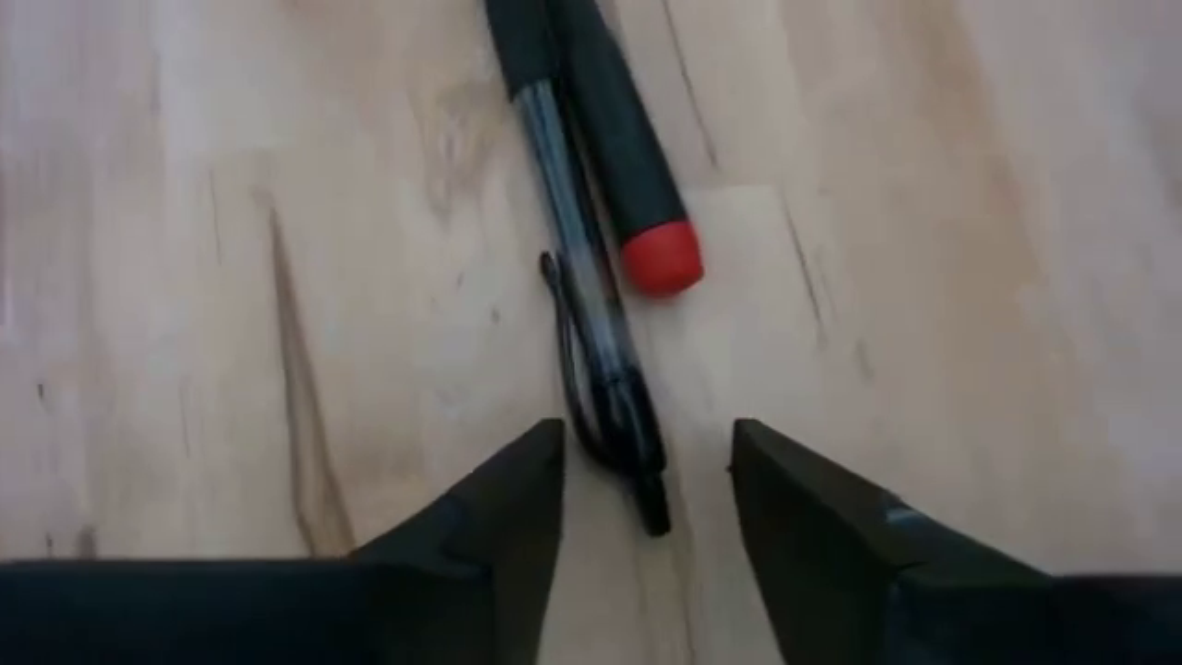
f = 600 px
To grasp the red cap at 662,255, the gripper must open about 14 mm.
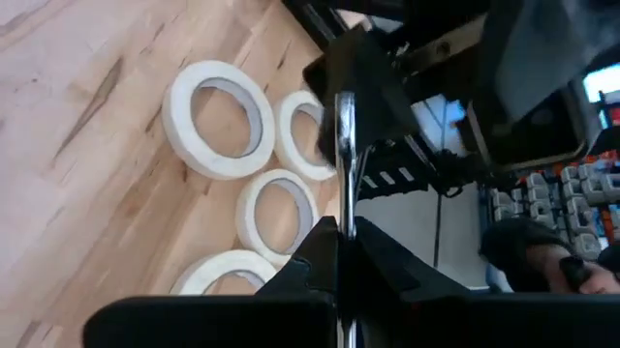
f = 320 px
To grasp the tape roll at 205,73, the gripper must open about 110 mm.
